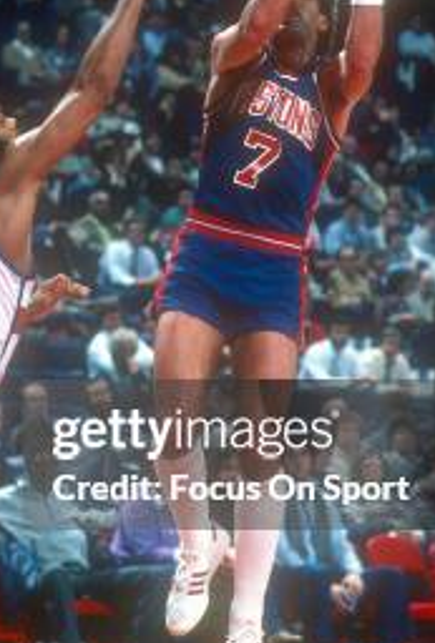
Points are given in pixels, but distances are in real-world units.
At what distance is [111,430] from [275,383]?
5.88m

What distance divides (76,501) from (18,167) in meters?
5.92

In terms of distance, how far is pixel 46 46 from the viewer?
19.7 metres

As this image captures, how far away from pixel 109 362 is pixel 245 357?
7718 mm

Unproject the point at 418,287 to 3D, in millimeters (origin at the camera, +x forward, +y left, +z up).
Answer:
(17747, -1659, 282)

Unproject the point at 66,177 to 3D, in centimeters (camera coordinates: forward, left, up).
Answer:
(1774, 125, 120)

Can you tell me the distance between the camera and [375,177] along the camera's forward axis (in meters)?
20.4

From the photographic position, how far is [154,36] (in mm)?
20369

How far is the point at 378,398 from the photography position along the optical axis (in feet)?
47.6

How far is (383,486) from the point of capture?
13.6 meters

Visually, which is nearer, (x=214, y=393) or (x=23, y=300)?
(x=23, y=300)

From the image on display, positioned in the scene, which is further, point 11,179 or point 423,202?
point 423,202

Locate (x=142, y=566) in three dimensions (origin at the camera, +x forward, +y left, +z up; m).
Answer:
(12.49, 0.44, -1.42)

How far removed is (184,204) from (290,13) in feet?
35.5

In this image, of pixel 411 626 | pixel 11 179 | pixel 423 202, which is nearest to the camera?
pixel 11 179

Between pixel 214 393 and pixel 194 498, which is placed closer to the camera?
pixel 194 498

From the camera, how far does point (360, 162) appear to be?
20687 mm

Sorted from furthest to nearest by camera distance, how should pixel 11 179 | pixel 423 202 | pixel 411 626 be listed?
pixel 423 202 > pixel 411 626 > pixel 11 179

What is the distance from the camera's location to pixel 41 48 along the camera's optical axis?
64.1ft

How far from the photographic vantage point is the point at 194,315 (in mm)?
7044

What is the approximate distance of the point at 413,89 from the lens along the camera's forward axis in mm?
22634

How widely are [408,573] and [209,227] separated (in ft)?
22.1

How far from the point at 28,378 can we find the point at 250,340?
774 cm
